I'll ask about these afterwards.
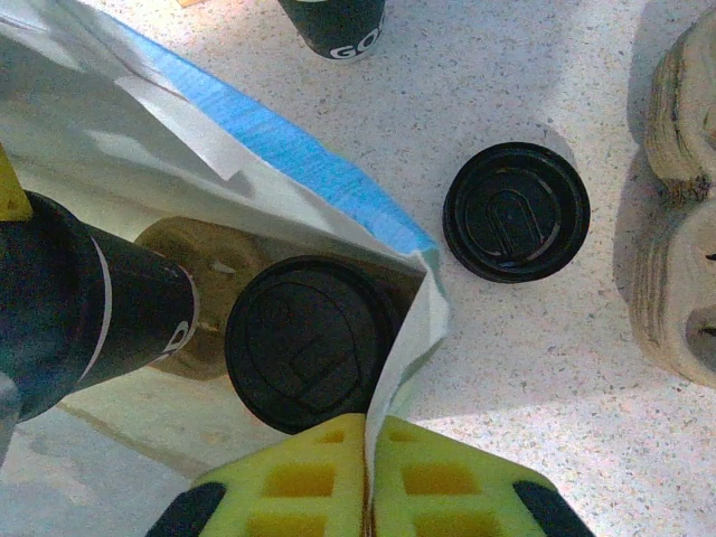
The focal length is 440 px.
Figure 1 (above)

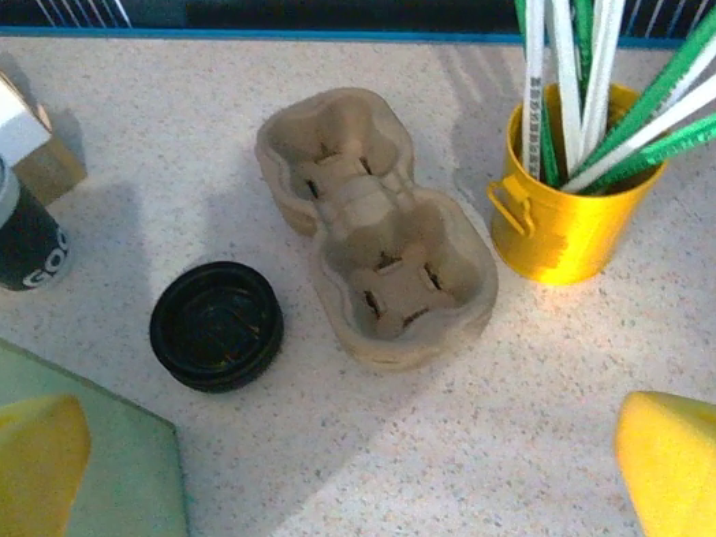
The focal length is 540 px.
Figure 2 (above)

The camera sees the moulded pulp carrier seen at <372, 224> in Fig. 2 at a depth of 0.353 meters.
